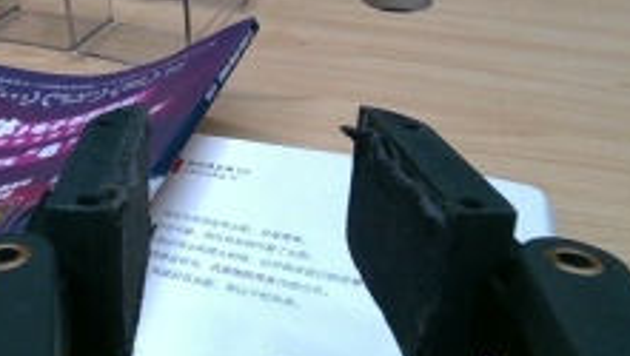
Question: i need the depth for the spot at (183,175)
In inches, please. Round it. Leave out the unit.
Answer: 9

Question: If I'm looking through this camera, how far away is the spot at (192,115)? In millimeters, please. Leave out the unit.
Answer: 225

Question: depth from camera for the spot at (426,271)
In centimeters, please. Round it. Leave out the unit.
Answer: 8

